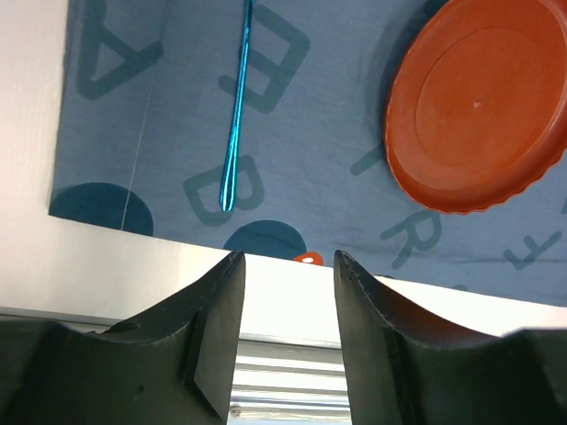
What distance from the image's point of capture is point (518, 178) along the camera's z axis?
304 mm

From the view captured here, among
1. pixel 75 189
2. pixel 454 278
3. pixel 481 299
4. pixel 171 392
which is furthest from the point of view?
pixel 481 299

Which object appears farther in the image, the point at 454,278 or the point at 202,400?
the point at 454,278

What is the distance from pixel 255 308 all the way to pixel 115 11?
9.87 inches

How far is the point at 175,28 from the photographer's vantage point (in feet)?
0.71

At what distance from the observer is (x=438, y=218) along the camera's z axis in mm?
320

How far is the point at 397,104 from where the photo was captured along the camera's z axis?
0.852 ft

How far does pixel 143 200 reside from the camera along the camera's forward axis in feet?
0.86

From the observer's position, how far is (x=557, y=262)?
1.236 feet

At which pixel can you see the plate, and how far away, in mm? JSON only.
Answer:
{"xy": [483, 102], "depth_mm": 274}

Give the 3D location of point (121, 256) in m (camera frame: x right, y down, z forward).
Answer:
(-0.127, 0.035, 0.281)

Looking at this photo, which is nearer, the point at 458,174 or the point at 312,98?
the point at 312,98

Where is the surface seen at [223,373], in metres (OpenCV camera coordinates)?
(-0.018, 0.047, 0.105)

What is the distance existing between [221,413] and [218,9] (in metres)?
0.22

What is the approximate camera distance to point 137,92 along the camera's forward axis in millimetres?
230

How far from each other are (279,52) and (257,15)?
0.085 ft

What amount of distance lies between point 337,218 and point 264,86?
0.12 m

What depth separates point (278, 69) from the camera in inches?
9.42
